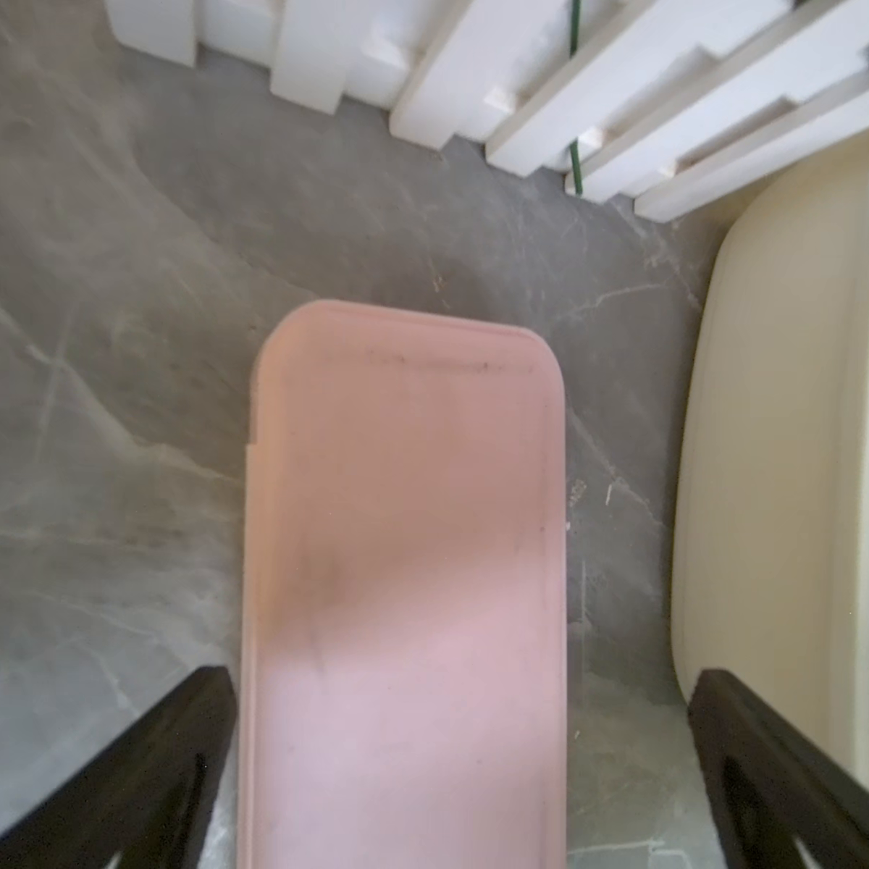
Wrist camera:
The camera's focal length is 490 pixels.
Distance between end-effector fingertips and the pink case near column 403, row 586? Answer: 3.2 centimetres
